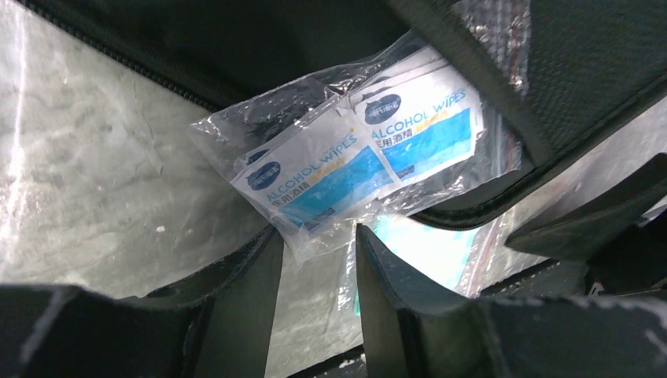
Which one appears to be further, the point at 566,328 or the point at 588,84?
the point at 588,84

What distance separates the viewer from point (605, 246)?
0.867 feet

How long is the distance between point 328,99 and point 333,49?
0.02m

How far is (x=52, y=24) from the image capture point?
0.09m

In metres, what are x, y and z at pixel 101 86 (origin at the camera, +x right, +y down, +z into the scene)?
(-0.074, -0.033, 0.107)

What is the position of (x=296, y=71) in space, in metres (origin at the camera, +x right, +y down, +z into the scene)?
(-0.013, -0.043, 0.122)

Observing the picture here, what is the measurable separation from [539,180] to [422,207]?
7.6cm

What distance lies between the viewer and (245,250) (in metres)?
0.11

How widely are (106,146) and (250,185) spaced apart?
5.0 centimetres

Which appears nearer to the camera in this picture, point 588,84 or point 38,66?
point 38,66

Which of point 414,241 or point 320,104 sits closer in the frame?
point 320,104

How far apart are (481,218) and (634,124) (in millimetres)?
225

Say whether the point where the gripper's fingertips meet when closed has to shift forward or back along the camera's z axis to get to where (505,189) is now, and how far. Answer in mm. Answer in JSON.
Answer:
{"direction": "forward", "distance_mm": 35}

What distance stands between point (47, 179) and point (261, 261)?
0.08 metres

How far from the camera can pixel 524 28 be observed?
12.4 centimetres

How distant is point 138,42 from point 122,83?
17mm

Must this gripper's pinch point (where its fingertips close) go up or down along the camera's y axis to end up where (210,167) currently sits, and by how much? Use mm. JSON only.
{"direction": "up", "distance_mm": 27}

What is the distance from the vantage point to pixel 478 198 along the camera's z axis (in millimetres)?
182

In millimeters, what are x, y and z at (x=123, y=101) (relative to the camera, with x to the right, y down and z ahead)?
(-69, -29, 111)

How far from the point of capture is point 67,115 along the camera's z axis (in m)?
0.11

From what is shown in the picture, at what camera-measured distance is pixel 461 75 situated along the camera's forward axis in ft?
0.40

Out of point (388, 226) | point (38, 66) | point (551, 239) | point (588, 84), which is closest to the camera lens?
point (38, 66)

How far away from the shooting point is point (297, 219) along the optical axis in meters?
0.14

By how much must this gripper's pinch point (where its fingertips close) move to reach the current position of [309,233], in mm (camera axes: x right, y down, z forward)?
(-4, 1, 3)

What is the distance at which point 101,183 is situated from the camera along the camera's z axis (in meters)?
0.12

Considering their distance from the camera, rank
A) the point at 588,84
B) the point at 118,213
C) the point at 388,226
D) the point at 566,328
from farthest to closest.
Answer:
the point at 388,226 > the point at 588,84 > the point at 118,213 > the point at 566,328

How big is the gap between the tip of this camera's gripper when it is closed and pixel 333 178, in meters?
0.03
